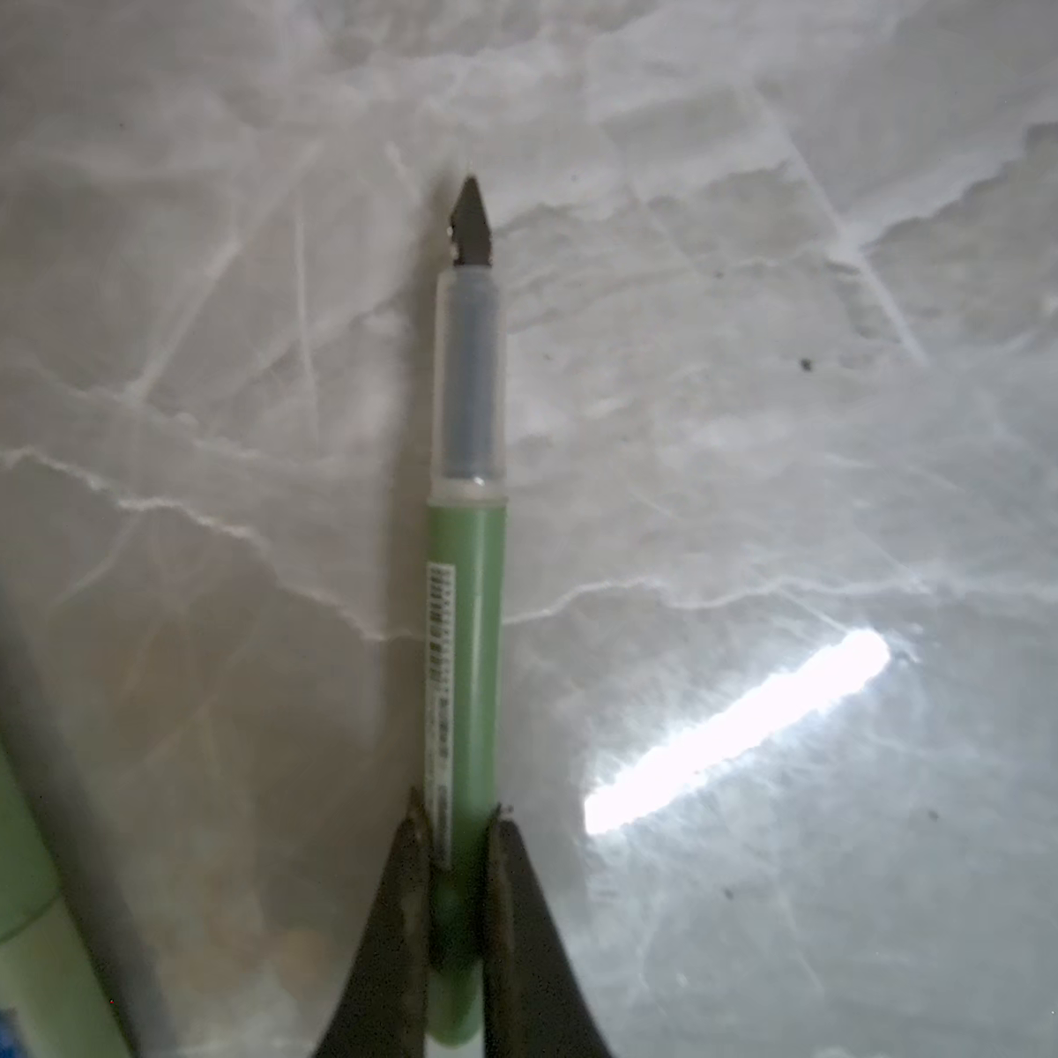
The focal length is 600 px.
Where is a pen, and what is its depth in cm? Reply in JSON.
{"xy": [466, 490], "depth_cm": 8.8}
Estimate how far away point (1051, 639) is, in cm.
10.4
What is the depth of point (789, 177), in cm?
9.5
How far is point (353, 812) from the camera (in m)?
0.099
